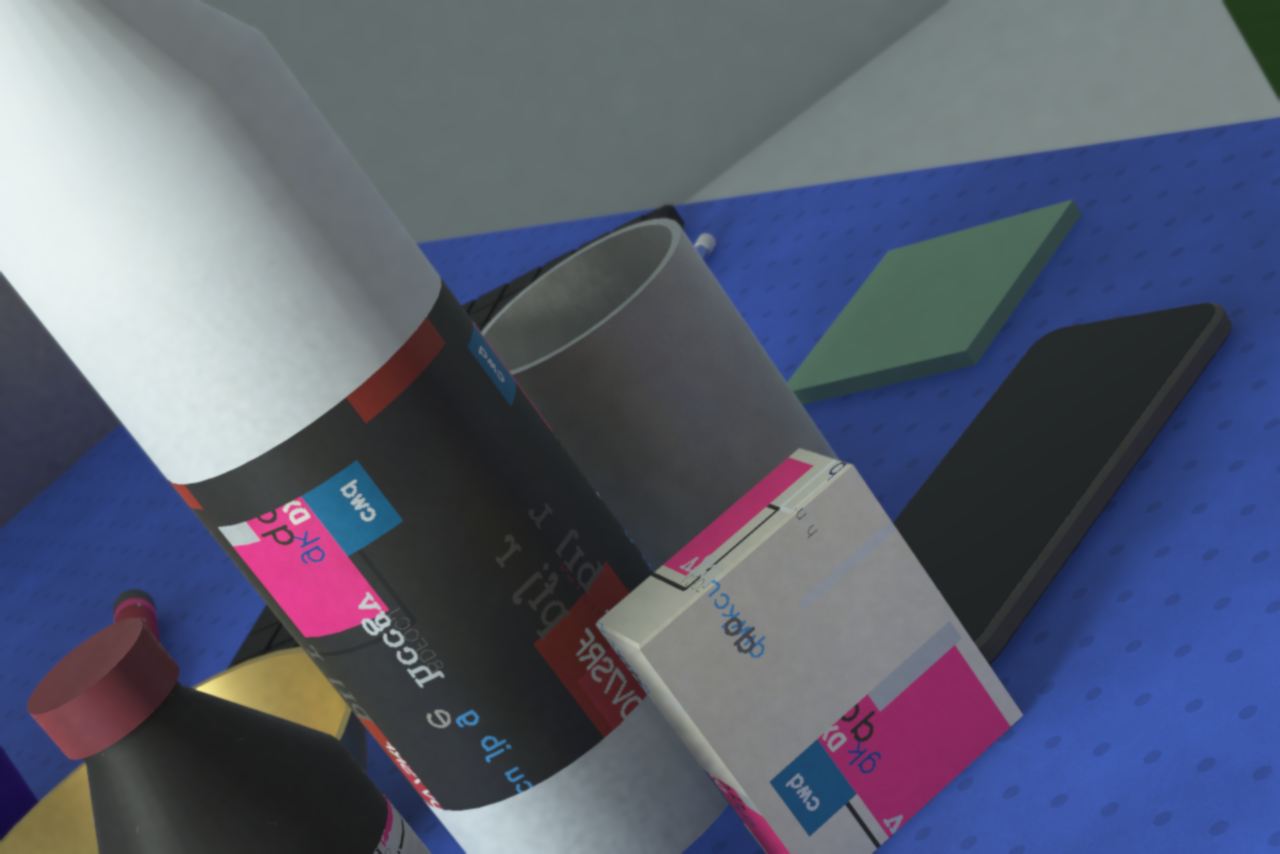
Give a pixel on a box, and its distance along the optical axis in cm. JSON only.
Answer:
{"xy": [811, 663], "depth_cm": 61.3}

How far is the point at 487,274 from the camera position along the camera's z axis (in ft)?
4.076

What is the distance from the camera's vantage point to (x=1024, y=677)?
0.653 metres

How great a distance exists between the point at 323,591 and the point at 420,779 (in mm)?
66

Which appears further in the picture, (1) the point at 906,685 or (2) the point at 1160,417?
(2) the point at 1160,417

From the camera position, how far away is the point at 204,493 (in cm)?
64.6

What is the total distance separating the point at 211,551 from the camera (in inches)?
44.77

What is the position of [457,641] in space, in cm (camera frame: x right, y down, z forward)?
(-4.6, 5.4, 65.2)

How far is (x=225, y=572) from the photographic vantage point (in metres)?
1.101

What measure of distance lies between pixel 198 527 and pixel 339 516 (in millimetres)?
556

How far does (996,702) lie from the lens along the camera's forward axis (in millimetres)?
634

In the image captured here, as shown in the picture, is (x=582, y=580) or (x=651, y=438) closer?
(x=582, y=580)

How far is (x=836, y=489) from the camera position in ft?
1.998

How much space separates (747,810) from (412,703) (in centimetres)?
9.5

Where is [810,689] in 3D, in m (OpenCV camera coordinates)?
(0.041, 0.063, 0.614)

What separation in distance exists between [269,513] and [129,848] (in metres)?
0.121

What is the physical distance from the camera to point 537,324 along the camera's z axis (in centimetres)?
80.0

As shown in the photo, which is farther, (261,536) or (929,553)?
(929,553)
